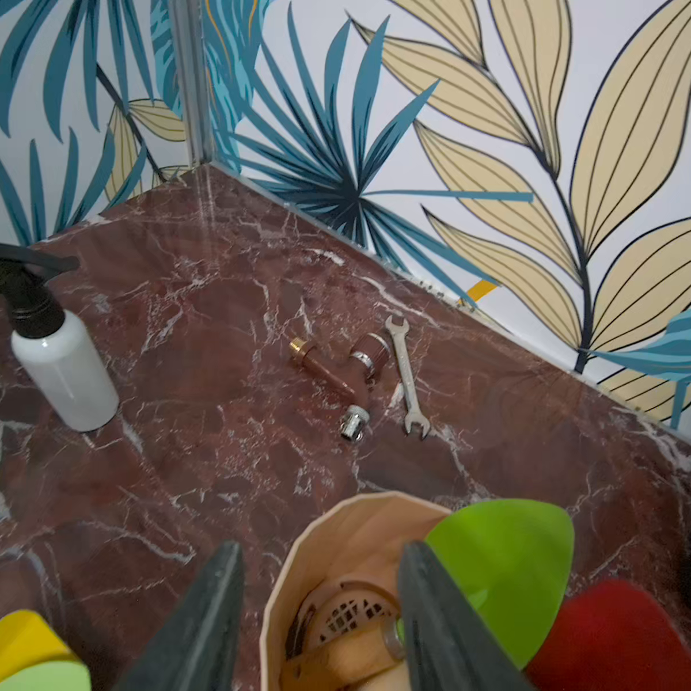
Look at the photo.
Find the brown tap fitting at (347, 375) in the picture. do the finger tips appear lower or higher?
In the picture, the finger tips appear lower than the brown tap fitting at (347, 375).
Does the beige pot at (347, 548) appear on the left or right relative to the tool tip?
That's right.
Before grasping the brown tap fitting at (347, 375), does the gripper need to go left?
Nope
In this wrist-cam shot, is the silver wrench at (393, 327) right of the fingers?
Yep
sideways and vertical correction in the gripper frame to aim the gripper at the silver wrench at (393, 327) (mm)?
The in-plane displacement from the gripper axis to the silver wrench at (393, 327) amounts to 84 millimetres to the right and 107 millimetres down.
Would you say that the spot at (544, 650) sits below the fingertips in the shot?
Yep.
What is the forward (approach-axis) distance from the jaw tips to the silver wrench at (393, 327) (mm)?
Approx. 362 millimetres.
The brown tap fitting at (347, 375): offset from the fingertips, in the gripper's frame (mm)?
Go 25 millimetres to the right, 120 millimetres down and 278 millimetres forward.
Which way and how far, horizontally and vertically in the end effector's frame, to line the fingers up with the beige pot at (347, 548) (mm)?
Aligning the claw with the beige pot at (347, 548) in the gripper's own frame takes 18 millimetres to the right and 157 millimetres down.
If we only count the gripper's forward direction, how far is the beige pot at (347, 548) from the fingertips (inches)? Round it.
5 inches more.
